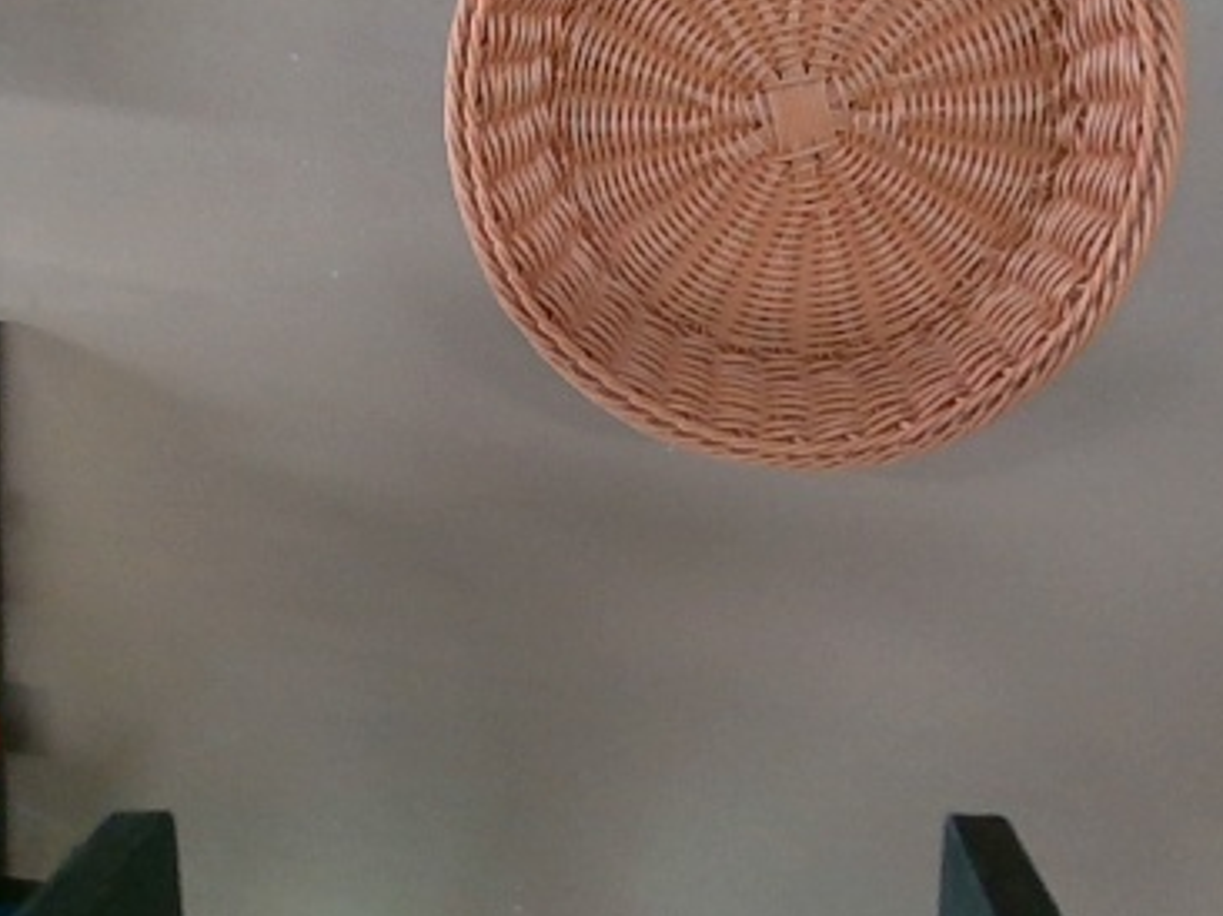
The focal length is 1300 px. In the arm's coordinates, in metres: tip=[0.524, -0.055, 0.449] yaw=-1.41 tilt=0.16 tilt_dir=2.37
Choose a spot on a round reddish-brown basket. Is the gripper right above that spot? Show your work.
Round reddish-brown basket: pixel (817, 65)
Where the gripper would land: (755, 286)
Offset right in the picture ≈ 0.026 m
Offset up in the picture ≈ 0.096 m
Picture right, in the arm's axes = (cos(yaw), sin(yaw)) = (cos(-1.41), sin(-1.41)) = (0.160, -0.987)
Picture up, in the arm's axes = (-sin(yaw), cos(yaw)) = (0.987, 0.160)
Move = offset right · picture right + offset up · picture up = 0.026 · (0.160, -0.987) + 0.096 · (0.987, 0.160) = (0.099, -0.010) m
Target = tip + move = (0.524, -0.055) + (0.099, -0.010) = (0.623, -0.065) m
Distance to move = √(0.099² + (-0.010)²) = 0.100 m
Lined up (within 0.02 m)? 0.100 ≥ 0.02, so no
